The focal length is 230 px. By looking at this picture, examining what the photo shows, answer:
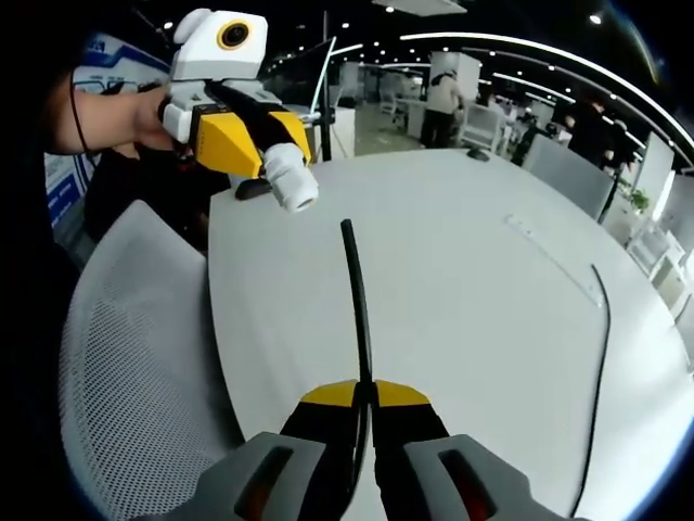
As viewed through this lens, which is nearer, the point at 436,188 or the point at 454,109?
the point at 436,188

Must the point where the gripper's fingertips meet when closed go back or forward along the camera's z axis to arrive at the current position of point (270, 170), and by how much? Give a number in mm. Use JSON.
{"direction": "back", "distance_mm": 37}

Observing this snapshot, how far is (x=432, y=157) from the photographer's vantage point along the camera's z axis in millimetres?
692

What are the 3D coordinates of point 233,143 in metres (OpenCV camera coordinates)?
(-0.055, -0.056, 0.080)

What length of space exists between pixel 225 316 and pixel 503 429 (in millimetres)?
350

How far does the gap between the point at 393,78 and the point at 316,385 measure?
559.0 centimetres

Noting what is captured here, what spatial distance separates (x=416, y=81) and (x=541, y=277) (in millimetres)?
5279

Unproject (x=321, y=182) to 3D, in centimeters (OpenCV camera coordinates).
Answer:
(-8.4, -20.4, 51.0)

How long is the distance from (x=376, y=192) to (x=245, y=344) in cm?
39.2

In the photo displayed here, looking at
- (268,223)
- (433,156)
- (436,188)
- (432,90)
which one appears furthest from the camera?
(432,90)

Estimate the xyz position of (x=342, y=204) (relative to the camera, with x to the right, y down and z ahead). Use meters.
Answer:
(-0.029, -0.127, 0.436)

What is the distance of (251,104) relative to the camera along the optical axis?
112 mm

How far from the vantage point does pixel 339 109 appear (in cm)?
165.9

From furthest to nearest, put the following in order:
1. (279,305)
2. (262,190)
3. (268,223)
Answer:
1. (262,190)
2. (268,223)
3. (279,305)

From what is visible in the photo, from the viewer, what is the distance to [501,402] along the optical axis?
17.9cm

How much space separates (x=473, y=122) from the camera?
2.089 m

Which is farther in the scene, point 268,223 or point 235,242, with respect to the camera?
point 268,223

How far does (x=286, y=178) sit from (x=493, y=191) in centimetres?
63.8

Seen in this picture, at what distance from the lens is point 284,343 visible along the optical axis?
234mm

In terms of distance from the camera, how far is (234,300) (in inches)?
10.64

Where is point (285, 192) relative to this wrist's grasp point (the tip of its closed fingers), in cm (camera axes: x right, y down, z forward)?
(-3.4, -9.4, -3.6)

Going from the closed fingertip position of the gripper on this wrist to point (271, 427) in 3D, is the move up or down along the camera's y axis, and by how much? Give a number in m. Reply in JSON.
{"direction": "down", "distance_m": 0.087}

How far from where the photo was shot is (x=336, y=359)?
0.223 m

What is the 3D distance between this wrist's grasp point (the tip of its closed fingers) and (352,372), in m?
0.098

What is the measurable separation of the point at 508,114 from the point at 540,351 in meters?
3.764

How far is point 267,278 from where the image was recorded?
29.9 centimetres

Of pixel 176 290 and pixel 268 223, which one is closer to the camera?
pixel 176 290
